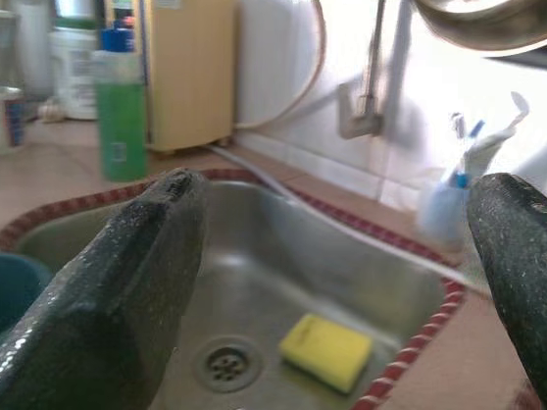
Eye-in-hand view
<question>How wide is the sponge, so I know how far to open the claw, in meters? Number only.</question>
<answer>0.100</answer>
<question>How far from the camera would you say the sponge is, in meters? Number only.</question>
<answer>0.471</answer>
